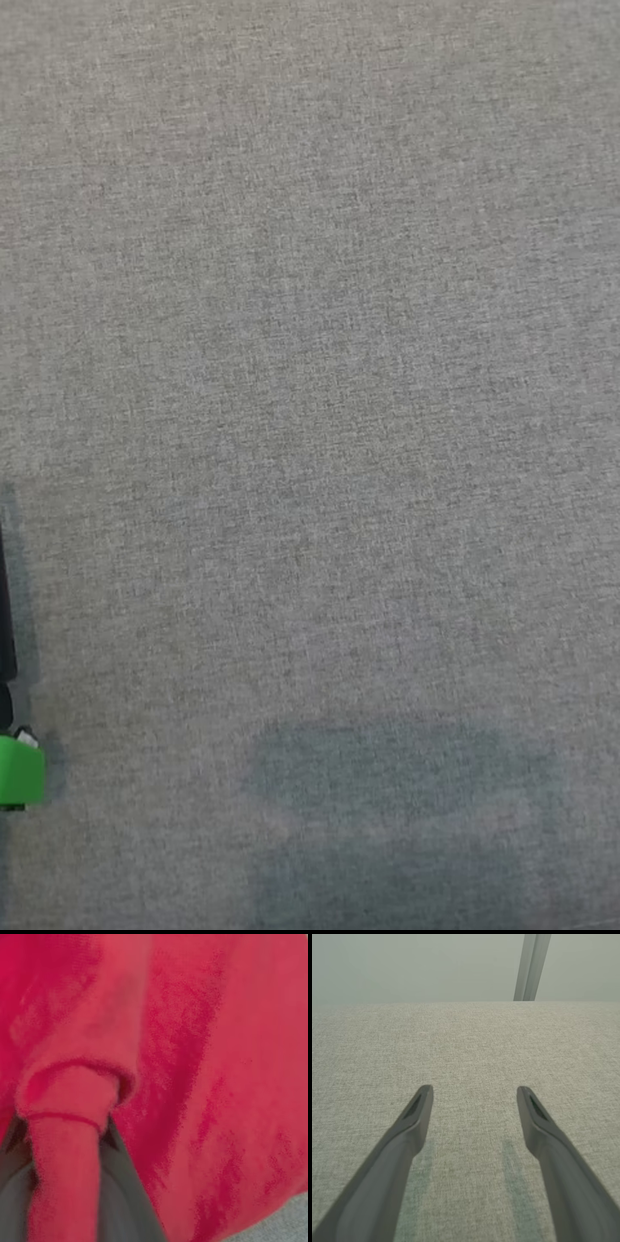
Distance of pixel (x=256, y=1021) from the lens?
17.7 cm
Tell me how far into the scene pixel (x=189, y=1041) sits, measured from the camera.
16.6 cm
the depth at pixel (x=268, y=1024)?
17.9 cm
At what distance from the camera does pixel (x=208, y=1043) appear?
16.6 cm
Find the depth of pixel (x=214, y=1007).
17.1 cm
I need to know: is pixel (x=299, y=1084) over 10 cm from the camera?
Yes
